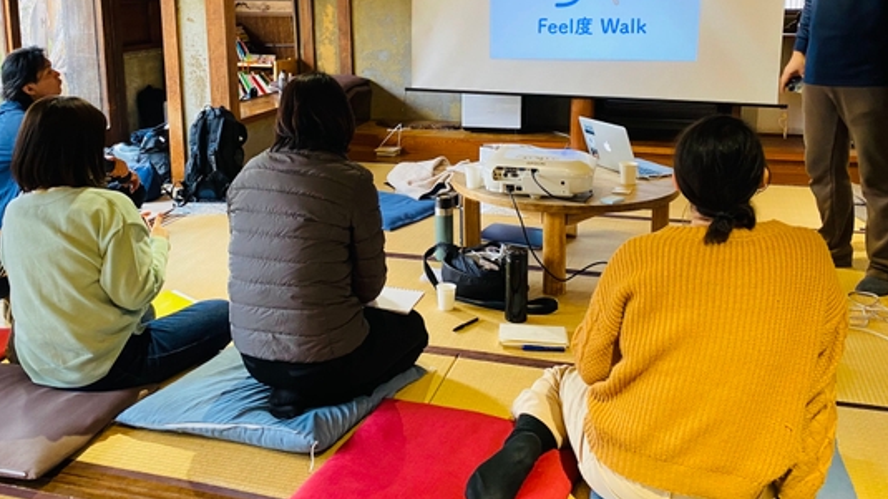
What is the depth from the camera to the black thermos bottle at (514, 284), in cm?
283.4
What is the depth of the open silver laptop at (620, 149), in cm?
341.0
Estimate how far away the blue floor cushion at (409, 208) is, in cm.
424.6
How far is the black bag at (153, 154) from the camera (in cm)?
498.8
